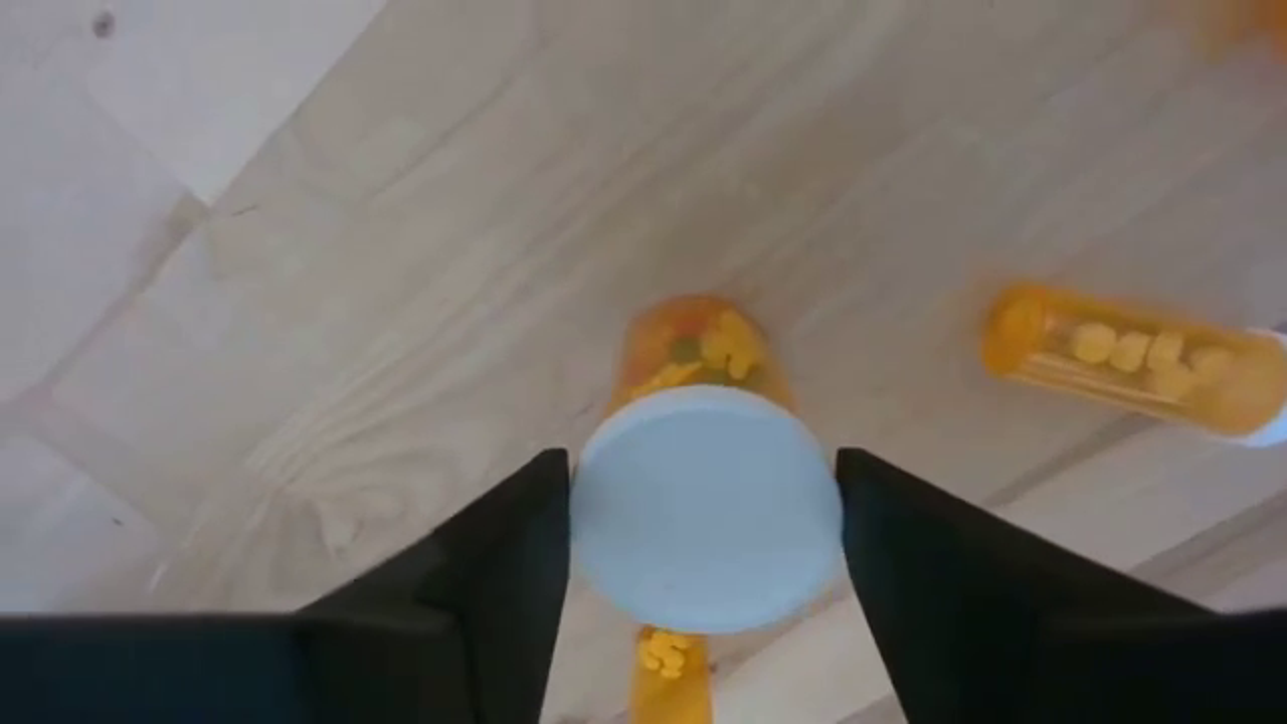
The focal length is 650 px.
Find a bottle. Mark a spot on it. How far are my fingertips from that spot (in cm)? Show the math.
Where the fingertips would meet: at (708, 482), depth ≈ 11.0 cm
Bottle: at (1195, 373), depth ≈ 14.3 cm
Forward = object depth - fingertip depth = 14.3 - 11.0 = 3.3 cm
Right of the fingertips ≈ 11.2 cm
Down from the fingertips ≈ -1.8 cm
Total distance = √(forward² + right² + down²) = √(3.3² + 11.2² + (-1.8)²) = 11.8 cm
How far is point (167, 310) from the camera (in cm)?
16.4
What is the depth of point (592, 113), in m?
0.143
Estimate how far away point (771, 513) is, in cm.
9.9
